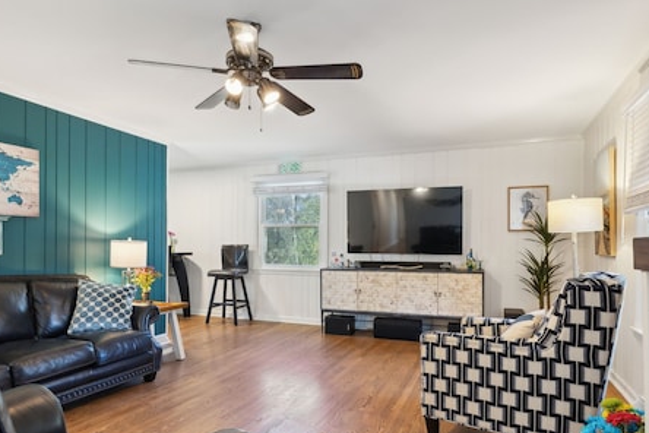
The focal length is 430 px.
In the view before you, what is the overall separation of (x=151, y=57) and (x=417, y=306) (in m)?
3.87

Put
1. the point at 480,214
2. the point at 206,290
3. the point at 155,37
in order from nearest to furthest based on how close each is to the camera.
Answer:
the point at 155,37 → the point at 480,214 → the point at 206,290

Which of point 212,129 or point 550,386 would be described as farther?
point 212,129

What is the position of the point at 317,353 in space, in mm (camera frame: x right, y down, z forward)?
(-75, 1477, 4491)

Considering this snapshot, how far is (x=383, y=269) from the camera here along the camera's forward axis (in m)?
5.42

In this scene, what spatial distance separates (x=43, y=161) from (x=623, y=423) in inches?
174

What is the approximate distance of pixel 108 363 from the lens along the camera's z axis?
309 centimetres

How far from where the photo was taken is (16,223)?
352cm

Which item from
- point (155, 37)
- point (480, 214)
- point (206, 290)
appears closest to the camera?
point (155, 37)

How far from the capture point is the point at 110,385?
10.2 feet

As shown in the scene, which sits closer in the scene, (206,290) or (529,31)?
(529,31)

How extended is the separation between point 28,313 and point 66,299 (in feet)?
0.96

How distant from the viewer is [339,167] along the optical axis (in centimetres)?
618

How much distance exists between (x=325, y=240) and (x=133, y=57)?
146 inches

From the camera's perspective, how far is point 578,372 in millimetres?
2058

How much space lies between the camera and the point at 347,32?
271cm

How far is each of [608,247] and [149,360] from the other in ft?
13.0

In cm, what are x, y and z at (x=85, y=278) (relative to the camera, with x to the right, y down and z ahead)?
(-218, 57, 379)

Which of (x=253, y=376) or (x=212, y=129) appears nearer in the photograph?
(x=253, y=376)

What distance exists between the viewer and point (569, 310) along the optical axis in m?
2.08

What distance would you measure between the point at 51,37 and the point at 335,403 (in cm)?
306

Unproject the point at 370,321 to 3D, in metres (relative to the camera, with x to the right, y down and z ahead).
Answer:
(0.62, 1.44, 5.76)

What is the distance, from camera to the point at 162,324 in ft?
15.4
